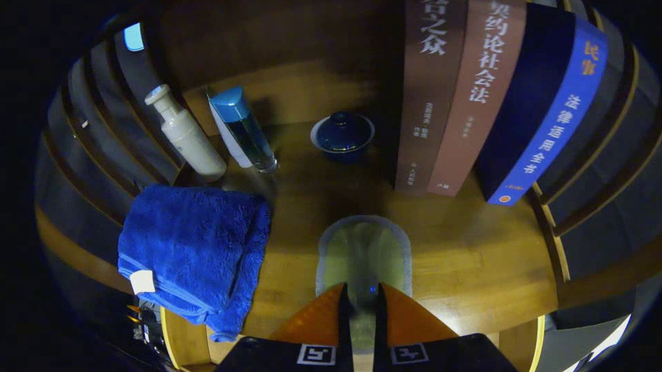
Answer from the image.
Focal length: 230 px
Estimate, in the real 3D scene, the distance from the folded blue towel near column 193, row 247 to point column 315, row 158. Answer in centimeters. around 19.7 centimeters
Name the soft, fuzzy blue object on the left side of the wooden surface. It is a towel.
Please determine whether the folded blue towel near column 193, row 247 is closer to the camera than point column 315, row 158. Answer yes or no. yes
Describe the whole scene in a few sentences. A wrist or hand-held camera looks down at a wooden surface, with a gripper's orange and black fingers at the bottom edge. Several thick books with Chinese writing on their spines stand on the right, and a blue towel and some bottles are on the left. A small dark blue rounded object sits near the back, and a pale greenish item with a grey border lies in the middle.
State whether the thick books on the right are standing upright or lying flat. They are standing upright.
